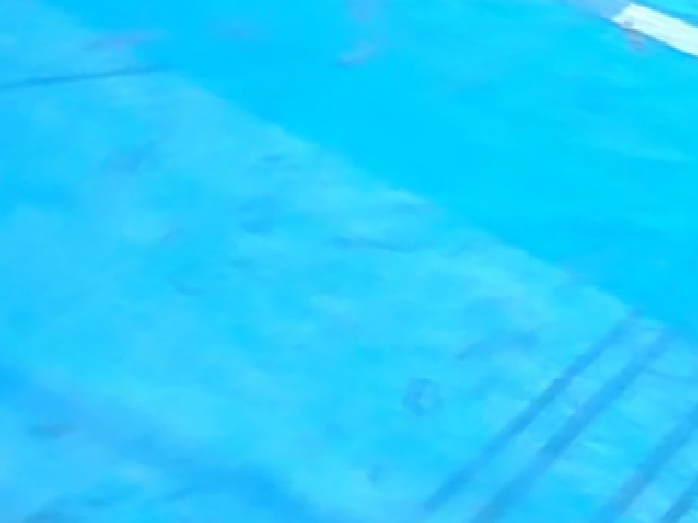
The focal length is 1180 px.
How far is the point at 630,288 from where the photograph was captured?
0.596 m

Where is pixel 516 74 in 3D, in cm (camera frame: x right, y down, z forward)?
(10.8, -12.0, 74.7)

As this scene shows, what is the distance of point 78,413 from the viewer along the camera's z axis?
497 mm

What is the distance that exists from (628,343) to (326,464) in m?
0.166

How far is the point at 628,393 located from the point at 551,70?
29.4 cm

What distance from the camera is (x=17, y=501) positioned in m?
0.457

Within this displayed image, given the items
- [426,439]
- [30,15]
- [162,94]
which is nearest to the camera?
[426,439]

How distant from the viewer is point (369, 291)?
1.866ft

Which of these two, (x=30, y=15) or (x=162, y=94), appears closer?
(x=162, y=94)

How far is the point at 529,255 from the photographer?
609 millimetres

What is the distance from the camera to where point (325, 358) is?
531 mm

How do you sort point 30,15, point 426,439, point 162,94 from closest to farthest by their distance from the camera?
point 426,439
point 162,94
point 30,15

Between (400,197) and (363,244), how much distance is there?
49 millimetres

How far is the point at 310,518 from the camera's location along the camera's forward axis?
458 millimetres

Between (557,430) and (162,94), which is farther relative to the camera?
(162,94)

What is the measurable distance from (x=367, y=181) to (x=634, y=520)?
25.3cm

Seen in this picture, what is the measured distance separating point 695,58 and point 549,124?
6.75 inches

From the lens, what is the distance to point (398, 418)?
1.658 ft

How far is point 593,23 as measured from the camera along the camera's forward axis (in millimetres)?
832

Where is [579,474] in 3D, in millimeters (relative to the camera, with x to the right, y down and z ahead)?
(97, 89, 488)

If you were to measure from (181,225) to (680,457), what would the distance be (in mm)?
271

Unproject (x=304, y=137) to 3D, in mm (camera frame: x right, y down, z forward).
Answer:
(-24, -71, 677)
